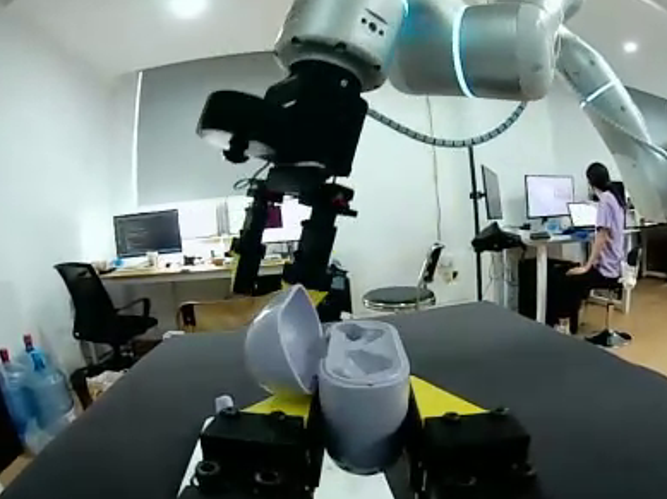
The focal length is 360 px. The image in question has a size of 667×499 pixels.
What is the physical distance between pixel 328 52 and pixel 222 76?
121.81 inches

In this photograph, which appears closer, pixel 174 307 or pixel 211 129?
pixel 211 129

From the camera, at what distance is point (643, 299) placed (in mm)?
2447

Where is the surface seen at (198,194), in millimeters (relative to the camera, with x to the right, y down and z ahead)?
(-1154, -458, 2895)

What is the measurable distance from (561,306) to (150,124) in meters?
3.656

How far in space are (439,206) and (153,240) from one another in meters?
2.382

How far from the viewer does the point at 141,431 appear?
0.310 meters

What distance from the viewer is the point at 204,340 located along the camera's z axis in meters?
0.633

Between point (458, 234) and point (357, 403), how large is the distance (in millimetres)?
3097

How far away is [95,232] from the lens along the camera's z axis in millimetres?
2543

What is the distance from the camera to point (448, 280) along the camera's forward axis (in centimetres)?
300.8

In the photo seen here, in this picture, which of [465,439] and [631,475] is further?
[631,475]

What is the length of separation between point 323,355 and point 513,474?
0.223 ft

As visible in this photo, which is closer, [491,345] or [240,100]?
[240,100]

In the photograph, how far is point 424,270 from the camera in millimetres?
1706

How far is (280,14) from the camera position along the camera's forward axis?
2.208 metres

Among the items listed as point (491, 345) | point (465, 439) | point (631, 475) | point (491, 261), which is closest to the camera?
point (465, 439)

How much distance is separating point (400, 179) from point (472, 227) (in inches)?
30.14

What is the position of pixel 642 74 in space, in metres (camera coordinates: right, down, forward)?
(3.371, -1.955, 2.537)

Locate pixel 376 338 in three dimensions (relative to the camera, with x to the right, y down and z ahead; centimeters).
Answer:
(1.3, 2.8, 11.2)

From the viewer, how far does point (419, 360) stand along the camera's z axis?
18.16 inches

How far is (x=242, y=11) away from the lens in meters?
2.104

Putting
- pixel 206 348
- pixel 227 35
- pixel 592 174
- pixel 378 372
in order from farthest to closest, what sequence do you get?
pixel 227 35 → pixel 592 174 → pixel 206 348 → pixel 378 372
